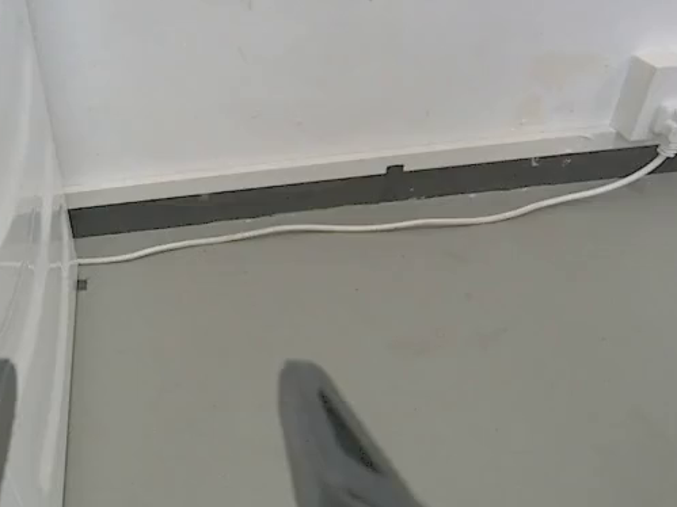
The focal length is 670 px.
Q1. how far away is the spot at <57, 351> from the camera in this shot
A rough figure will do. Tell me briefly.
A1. The camera is 557 millimeters from the spot at <57, 351>.

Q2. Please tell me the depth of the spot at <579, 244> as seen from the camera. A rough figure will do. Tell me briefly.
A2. It's roughly 843 millimeters from the lens.

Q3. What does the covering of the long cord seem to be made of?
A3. It looks like smooth white plastic.

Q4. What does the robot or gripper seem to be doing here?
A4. No clear task is under way; the empty gripper is just held over a bare grey surface.

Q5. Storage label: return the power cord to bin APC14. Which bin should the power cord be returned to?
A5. It should be returned to bin APC14.

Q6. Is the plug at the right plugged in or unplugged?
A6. Plugged in

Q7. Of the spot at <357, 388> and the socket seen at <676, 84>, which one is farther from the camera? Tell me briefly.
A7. The socket seen at <676, 84>, by depth.

